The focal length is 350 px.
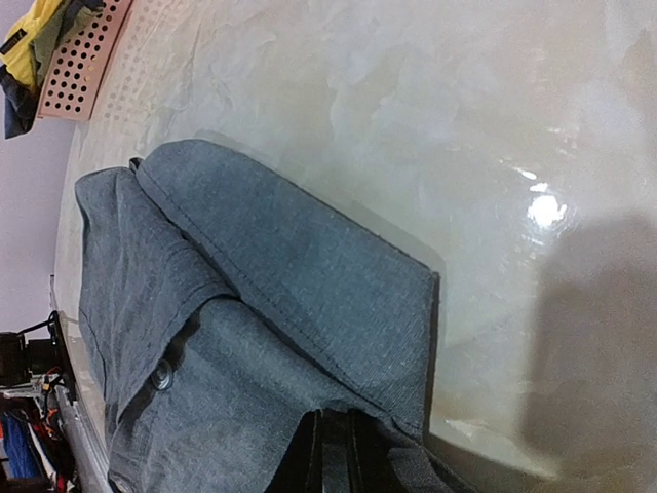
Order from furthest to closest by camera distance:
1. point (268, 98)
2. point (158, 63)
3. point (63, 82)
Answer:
point (63, 82), point (158, 63), point (268, 98)

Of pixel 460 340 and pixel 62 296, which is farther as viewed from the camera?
pixel 62 296

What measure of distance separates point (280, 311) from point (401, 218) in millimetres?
46

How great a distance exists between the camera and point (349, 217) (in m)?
0.108

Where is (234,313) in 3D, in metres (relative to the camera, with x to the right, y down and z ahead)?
(-0.031, 0.022, 0.109)

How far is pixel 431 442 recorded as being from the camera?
0.086m

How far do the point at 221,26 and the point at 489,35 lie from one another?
0.517 ft

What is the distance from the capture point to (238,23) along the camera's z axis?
16.0 cm

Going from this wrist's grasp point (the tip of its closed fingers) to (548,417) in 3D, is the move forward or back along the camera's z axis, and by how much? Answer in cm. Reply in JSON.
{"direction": "back", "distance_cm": 2.6}

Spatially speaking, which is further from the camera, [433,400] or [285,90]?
[285,90]

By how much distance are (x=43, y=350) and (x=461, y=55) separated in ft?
2.217

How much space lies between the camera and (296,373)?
0.309ft

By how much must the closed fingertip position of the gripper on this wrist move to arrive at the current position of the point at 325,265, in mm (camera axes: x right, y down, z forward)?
(-2, -47, 8)

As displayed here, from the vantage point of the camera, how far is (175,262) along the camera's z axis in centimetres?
12.3

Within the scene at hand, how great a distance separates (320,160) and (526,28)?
0.078 m

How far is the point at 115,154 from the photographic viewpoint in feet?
0.913

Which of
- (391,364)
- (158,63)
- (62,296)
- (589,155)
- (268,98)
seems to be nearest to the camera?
(589,155)

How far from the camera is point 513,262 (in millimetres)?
77

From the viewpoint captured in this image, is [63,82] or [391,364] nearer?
[391,364]

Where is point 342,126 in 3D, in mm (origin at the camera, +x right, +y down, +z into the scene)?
(4, -39, 112)

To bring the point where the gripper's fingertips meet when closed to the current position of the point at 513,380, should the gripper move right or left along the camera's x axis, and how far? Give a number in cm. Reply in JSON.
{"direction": "right", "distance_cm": 4.4}

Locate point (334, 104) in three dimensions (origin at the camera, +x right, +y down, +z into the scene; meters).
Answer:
(0.001, -0.049, 0.115)

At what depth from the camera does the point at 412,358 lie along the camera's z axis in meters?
0.085

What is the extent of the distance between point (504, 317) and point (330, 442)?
5.7cm

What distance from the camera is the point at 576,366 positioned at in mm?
65

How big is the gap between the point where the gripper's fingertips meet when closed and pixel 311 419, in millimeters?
13

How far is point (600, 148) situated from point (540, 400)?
2.45 inches
